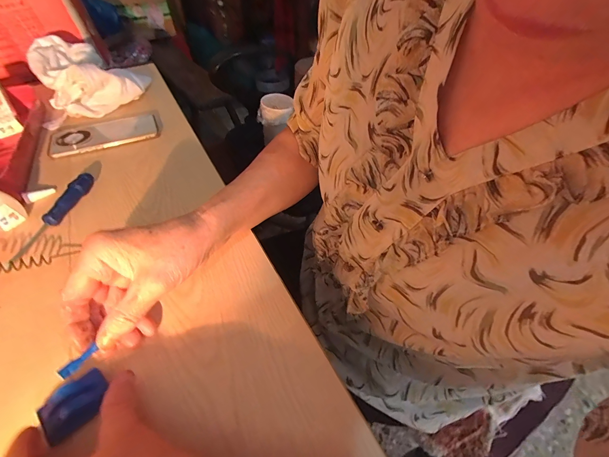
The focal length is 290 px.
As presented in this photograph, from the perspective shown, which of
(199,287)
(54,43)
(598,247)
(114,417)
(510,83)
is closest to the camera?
(598,247)

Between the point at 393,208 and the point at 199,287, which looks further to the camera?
the point at 199,287

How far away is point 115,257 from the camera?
22.9 cm

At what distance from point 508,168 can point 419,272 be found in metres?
0.09

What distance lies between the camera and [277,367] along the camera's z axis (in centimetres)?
25.3

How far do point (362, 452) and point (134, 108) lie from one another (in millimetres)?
648

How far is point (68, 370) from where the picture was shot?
0.22 metres

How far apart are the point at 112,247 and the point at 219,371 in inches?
5.23

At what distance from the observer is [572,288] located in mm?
150

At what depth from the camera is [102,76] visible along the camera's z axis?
0.52m

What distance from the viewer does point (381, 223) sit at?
243mm

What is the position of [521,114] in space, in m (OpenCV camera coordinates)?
(0.119, -0.062, 0.158)

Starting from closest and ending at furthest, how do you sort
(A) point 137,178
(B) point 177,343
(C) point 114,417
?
(C) point 114,417, (B) point 177,343, (A) point 137,178

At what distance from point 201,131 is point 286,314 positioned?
4.093ft

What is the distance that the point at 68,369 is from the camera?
219 millimetres

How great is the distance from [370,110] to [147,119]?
0.46 meters

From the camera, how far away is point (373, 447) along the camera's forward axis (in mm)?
221

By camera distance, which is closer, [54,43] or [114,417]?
[114,417]

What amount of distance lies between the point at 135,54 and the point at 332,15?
133.6 centimetres

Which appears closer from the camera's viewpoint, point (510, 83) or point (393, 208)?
point (510, 83)

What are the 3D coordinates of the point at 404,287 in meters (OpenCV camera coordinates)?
(0.077, 0.045, 0.223)

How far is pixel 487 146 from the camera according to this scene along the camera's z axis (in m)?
0.17

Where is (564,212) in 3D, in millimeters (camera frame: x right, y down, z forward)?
(132, -8, 147)
